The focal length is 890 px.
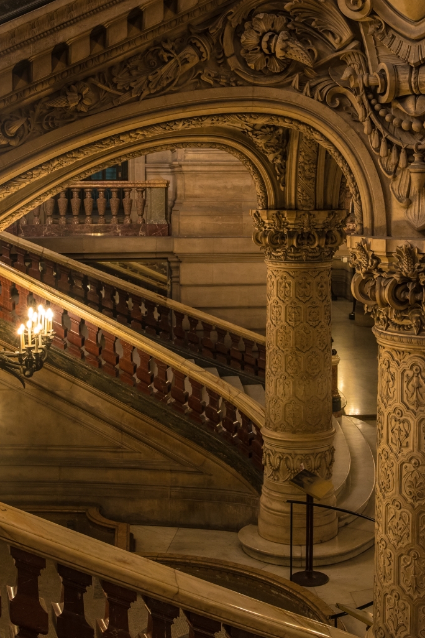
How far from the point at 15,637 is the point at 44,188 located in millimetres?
4340

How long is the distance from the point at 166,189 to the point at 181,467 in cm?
416

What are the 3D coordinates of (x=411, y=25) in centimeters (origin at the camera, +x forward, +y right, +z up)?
(444, 104, 152)

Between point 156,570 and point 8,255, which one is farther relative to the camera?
point 8,255

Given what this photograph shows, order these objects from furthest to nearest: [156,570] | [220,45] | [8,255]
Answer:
[8,255]
[220,45]
[156,570]

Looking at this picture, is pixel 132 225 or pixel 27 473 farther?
pixel 132 225

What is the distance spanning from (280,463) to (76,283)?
3.96 meters

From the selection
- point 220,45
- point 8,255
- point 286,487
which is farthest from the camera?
point 8,255

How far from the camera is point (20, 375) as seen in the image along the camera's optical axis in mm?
5777

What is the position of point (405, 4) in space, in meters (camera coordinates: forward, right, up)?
(4.36, 0.99, 1.61)

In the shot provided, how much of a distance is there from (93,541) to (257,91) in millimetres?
2641

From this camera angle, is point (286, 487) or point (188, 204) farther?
point (188, 204)

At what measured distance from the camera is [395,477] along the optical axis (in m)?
5.07

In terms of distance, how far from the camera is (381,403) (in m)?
5.23

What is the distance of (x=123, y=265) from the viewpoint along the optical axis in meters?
12.9

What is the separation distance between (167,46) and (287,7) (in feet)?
2.34

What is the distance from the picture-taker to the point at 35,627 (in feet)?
13.1

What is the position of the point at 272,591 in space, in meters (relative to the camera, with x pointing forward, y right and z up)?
(8.18, 0.54, -2.38)

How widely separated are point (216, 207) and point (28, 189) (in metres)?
5.22

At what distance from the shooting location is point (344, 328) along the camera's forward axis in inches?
747

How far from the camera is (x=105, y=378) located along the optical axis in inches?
400

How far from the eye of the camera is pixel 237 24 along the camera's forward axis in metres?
4.94

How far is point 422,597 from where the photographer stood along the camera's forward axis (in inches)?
197
